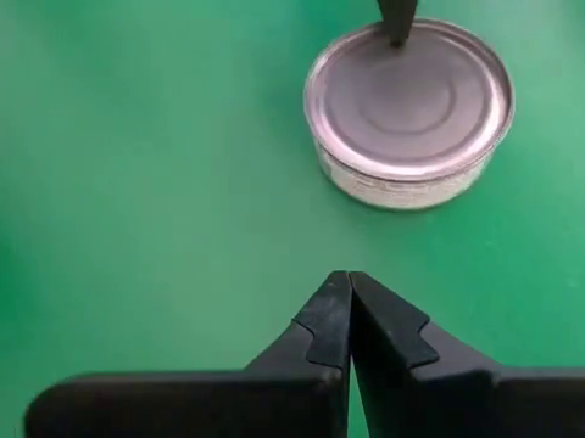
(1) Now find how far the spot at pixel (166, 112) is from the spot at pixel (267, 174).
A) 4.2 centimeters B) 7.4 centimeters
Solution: B
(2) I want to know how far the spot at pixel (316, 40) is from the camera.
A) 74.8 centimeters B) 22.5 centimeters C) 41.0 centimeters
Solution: B
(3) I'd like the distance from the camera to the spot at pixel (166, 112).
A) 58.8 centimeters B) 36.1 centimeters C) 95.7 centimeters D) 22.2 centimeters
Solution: D
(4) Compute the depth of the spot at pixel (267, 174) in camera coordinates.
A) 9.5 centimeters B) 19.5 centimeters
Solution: B
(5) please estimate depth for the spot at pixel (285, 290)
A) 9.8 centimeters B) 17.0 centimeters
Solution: B
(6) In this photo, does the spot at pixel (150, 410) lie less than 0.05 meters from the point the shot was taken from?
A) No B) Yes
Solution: B
